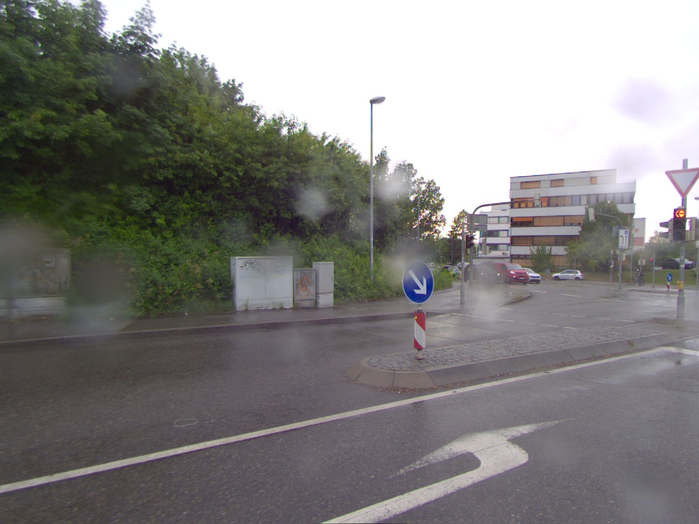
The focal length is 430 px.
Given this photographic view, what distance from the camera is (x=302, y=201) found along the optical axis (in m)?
17.5

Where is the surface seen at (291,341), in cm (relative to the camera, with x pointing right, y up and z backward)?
(-180, -236, -1340)

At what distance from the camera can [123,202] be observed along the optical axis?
13169mm

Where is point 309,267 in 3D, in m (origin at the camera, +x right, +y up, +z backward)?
(-1.28, -0.19, -13.91)

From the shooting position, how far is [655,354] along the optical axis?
7.10m

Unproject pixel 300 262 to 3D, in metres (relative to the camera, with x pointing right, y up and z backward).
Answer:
(-1.89, -0.01, -16.87)

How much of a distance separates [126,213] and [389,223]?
51.2ft

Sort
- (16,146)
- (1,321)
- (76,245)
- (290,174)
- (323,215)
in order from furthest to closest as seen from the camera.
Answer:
(323,215)
(290,174)
(16,146)
(76,245)
(1,321)

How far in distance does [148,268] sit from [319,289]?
5.06 metres

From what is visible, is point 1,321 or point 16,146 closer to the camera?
point 1,321

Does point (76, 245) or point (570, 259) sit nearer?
point (76, 245)

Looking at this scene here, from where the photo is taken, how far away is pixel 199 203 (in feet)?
50.2

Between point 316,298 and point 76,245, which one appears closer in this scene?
point 76,245

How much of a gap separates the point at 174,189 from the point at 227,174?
182 centimetres

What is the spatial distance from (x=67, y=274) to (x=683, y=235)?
4718 centimetres

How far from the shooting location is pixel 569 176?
69774 millimetres

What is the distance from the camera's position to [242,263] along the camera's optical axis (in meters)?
12.7

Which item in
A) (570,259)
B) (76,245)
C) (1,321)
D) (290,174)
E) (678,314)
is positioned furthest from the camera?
(570,259)

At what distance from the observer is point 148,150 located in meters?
13.3

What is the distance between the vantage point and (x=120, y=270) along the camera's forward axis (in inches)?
450

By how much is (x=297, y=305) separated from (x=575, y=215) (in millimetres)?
68630

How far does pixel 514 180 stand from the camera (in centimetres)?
7442

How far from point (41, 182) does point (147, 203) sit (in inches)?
109
